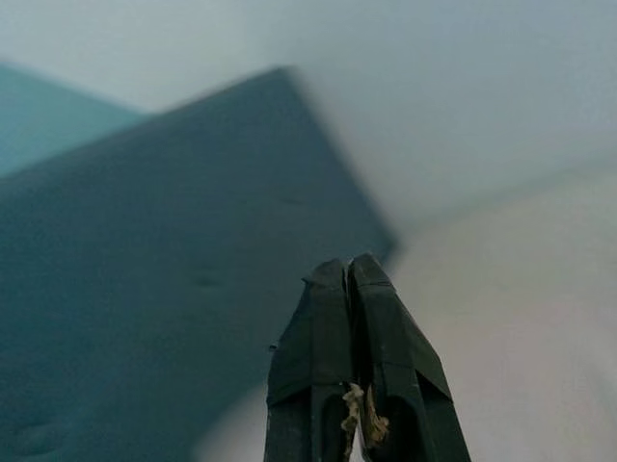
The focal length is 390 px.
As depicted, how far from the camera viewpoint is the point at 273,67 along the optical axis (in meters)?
0.79

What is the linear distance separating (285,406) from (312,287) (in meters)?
0.02

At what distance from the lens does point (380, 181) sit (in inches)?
32.59

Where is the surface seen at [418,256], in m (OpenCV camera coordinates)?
(0.231, 0.065, 0.821)

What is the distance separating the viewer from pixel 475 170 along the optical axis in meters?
0.76

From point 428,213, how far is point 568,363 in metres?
0.45

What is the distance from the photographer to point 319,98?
785mm

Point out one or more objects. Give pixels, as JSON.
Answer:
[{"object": "pale wall", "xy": [463, 88]}]

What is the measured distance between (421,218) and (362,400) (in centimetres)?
82.4

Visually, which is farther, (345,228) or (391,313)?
(345,228)

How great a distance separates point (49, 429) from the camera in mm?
293

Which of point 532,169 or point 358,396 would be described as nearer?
point 358,396

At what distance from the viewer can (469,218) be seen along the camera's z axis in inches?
31.51

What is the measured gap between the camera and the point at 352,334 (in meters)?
0.08

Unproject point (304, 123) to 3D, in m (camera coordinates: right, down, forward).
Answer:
(-0.010, -0.199, 0.758)

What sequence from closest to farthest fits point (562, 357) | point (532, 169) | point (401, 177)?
point (562, 357)
point (532, 169)
point (401, 177)

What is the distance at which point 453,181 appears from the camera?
0.79 metres

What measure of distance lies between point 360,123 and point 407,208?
8.44 inches
